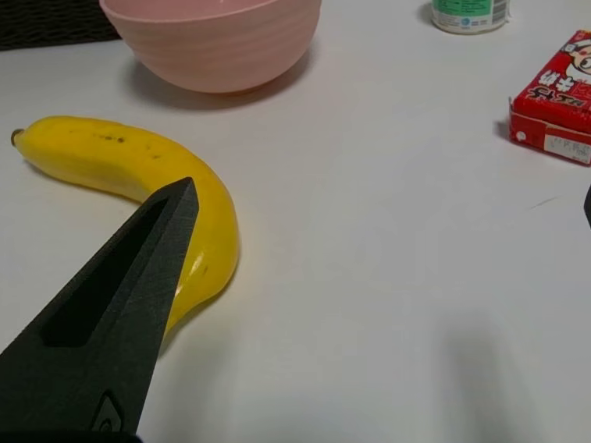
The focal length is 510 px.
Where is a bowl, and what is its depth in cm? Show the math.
Position in the image: (190, 39)
Edge pixels: (117, 31), (320, 4)
Apparent size = sqrt((320 - 117)**2 + (31 - 4)**2) = 205 px
Real size ~ 12.7 cm
Depth = focal length * real size / apparent size = 510 * 12.7 / 205 = 31.6 cm
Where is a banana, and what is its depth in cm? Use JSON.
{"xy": [108, 156], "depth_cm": 26.5}
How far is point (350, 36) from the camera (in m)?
0.422
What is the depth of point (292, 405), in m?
0.196
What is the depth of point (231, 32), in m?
0.298
